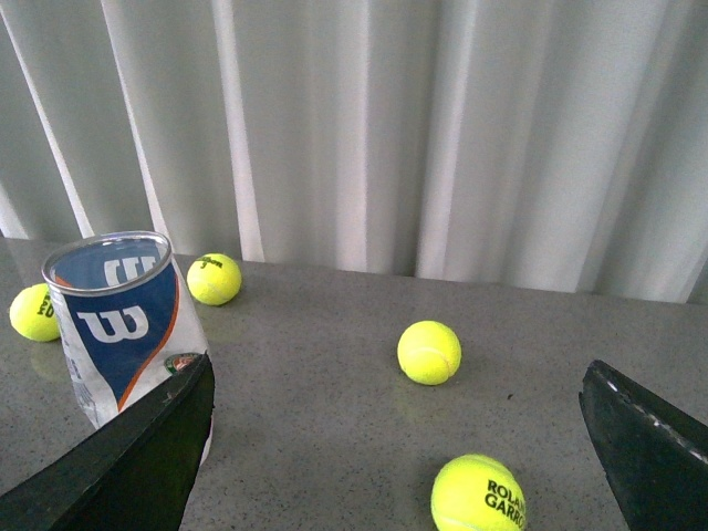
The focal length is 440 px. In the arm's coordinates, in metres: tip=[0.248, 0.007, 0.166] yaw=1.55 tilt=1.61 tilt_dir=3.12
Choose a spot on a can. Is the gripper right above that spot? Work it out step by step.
Can: at (123, 328)
Where the gripper would land: below the picture
Offset right in the picture ≈ -0.154 m
Offset up in the picture ≈ 0.145 m
Picture right, in the arm's axes = (cos(yaw), sin(yaw)) = (cos(1.55), sin(1.55)) = (0.021, 1.000)
Picture up, in the arm's axes = (-sin(yaw), cos(yaw)) = (-1.000, 0.021)
Move = offset right × picture right + offset up × picture up = -0.154 × (0.021, 1.000) + 0.145 × (-1.000, 0.021) = (-0.148, -0.151) m
Goal = tip + move = (0.248, 0.007) + (-0.148, -0.151) = (0.100, -0.144) m
Distance to move = √((-0.148)² + (-0.151)²) = 0.211 m
Lined up (within 0.02 m)? 0.211 ≥ 0.02, so no
